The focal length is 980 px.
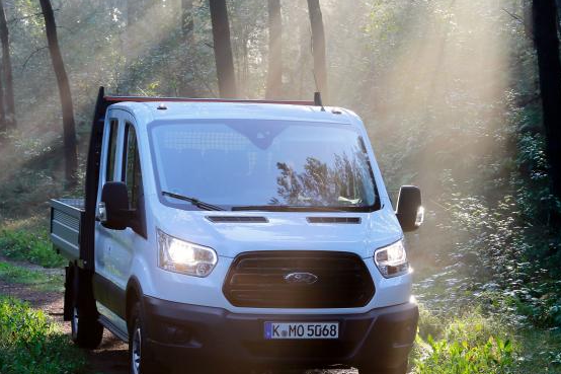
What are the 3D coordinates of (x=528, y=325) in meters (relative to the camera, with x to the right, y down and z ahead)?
(2.73, 1.53, 11.03)

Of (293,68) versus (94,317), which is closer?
(94,317)

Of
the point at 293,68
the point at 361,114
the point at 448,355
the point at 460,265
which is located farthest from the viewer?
the point at 293,68

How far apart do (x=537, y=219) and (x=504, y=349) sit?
8136 millimetres

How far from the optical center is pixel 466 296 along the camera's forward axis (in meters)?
12.9

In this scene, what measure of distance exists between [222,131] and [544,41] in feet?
29.5

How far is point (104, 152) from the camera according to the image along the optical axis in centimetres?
970

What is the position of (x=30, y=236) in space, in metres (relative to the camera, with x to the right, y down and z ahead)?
(-6.24, 1.24, 24.39)

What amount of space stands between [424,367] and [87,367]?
126 inches

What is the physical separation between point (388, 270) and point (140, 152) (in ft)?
7.71

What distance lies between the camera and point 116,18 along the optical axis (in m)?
49.4

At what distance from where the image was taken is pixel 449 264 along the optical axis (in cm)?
1637

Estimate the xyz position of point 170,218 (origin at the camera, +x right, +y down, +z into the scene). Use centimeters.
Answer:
(-86, 24, 764)

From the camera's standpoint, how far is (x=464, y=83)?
93.6 ft

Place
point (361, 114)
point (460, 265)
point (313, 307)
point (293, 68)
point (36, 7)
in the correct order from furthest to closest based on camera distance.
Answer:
point (36, 7), point (293, 68), point (361, 114), point (460, 265), point (313, 307)

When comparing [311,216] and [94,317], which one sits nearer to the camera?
[311,216]

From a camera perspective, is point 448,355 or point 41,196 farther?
point 41,196

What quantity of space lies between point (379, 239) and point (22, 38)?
5013 centimetres

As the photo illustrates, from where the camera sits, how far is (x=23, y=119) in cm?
4536

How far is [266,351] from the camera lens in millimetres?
7355

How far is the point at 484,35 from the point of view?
30810 mm

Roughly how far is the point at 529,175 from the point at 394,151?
6.17 meters

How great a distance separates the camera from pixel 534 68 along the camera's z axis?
89.2 ft
